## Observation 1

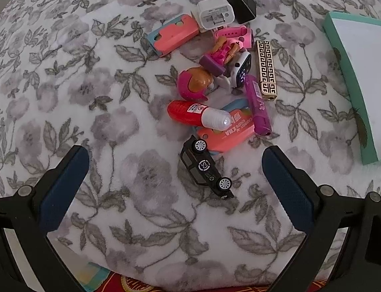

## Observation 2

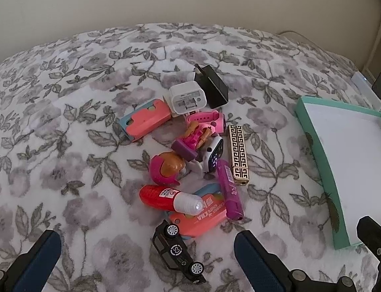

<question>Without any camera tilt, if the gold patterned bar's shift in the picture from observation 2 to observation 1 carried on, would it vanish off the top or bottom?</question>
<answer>Top</answer>
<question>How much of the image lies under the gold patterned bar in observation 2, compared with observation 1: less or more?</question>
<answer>Less</answer>
